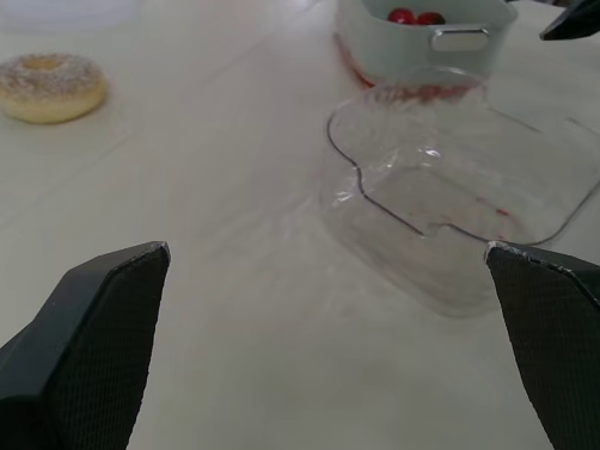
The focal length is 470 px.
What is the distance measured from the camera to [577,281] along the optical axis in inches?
2.89

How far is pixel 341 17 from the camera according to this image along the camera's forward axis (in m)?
0.464

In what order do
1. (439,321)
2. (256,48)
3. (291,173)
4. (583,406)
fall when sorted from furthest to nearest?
(256,48) > (291,173) > (439,321) > (583,406)

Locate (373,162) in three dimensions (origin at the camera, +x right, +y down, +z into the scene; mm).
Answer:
(58, -49, 375)

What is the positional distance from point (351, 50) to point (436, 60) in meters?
0.082

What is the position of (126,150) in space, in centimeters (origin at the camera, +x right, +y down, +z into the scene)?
(-13.7, -5.9, 36.7)

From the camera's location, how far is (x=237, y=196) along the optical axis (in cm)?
34.0

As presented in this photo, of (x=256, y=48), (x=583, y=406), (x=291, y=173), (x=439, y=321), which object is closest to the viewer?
(x=583, y=406)

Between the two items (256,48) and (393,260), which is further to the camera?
(256,48)

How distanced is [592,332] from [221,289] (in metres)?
0.232

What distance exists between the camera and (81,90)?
0.388 m

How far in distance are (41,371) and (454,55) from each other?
0.431 meters

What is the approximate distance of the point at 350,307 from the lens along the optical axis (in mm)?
282

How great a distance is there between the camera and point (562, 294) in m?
0.076

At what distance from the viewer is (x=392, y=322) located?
0.908 feet

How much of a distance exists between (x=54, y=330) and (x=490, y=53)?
459 millimetres

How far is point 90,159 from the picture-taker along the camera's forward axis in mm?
357

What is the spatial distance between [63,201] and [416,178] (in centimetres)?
26.0

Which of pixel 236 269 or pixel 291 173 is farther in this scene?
pixel 291 173

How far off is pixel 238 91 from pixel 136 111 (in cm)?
9.4

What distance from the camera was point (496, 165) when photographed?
38.7 centimetres

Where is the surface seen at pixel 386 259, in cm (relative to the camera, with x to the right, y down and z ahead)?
(5.6, 2.2, 30.9)

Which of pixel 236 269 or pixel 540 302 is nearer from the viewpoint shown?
pixel 540 302
